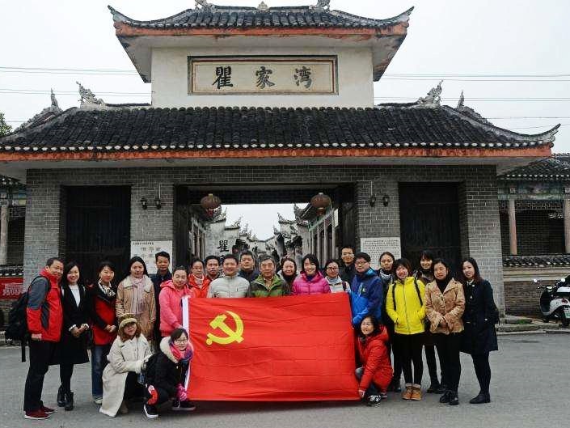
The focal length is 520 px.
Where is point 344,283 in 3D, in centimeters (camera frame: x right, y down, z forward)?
(69, 82, 617)

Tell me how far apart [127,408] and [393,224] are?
7.37m

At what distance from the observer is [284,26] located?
39.4 ft

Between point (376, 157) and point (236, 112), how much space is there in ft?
11.5

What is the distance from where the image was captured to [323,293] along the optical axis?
605 cm

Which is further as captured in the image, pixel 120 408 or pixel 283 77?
pixel 283 77

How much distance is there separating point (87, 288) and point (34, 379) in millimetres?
1031

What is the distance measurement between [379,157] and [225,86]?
14.1 ft

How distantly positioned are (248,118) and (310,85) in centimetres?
195

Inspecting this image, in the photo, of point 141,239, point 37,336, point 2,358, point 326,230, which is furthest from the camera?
point 326,230

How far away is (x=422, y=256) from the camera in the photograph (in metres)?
6.20

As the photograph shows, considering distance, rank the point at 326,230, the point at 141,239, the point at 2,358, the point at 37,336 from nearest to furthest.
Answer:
the point at 37,336
the point at 2,358
the point at 141,239
the point at 326,230

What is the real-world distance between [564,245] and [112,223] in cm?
1680

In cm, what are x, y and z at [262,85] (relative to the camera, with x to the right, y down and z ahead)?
(-54, -309, 1257)

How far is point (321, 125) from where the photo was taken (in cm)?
1138

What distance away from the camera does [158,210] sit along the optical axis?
11.1m

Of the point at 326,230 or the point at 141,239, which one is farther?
the point at 326,230

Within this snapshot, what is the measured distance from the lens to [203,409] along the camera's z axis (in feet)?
17.8

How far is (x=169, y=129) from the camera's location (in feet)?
36.4

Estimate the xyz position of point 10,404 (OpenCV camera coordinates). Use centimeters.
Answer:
(-312, 215, 589)

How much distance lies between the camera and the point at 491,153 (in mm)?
10743

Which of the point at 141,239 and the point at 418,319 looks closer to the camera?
the point at 418,319

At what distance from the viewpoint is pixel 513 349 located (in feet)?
29.7
